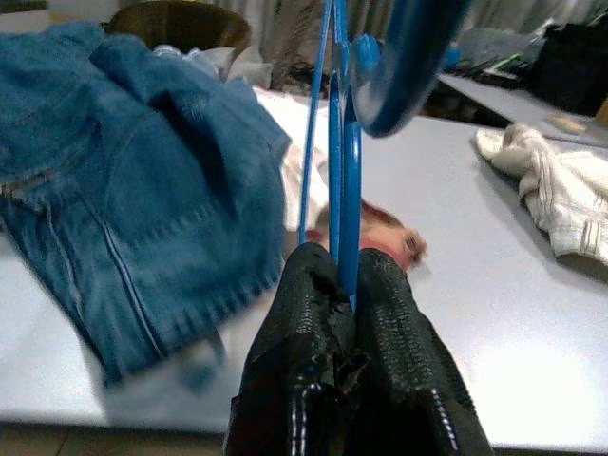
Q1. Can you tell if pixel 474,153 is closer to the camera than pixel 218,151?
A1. No.

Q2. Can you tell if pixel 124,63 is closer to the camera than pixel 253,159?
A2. No.

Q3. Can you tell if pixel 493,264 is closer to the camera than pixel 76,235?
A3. No.

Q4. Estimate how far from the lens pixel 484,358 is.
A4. 0.262m.

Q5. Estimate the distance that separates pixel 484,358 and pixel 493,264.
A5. 0.129m.

